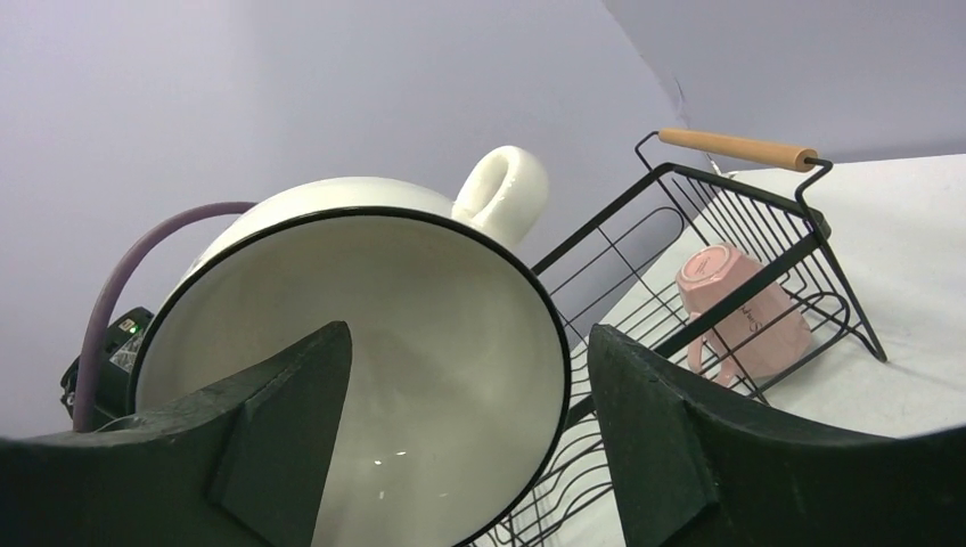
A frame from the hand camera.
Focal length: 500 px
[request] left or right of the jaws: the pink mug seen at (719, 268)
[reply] Right.
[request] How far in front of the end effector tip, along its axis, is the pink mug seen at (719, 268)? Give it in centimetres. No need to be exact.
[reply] About 20 centimetres.
